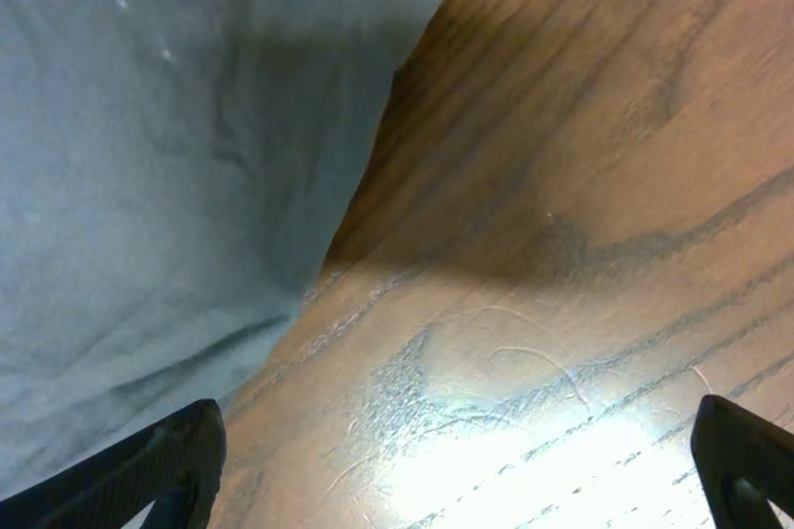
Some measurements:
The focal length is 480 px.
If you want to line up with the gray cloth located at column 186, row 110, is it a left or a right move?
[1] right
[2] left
2
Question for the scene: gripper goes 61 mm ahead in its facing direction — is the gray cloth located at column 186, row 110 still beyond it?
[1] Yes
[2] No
1
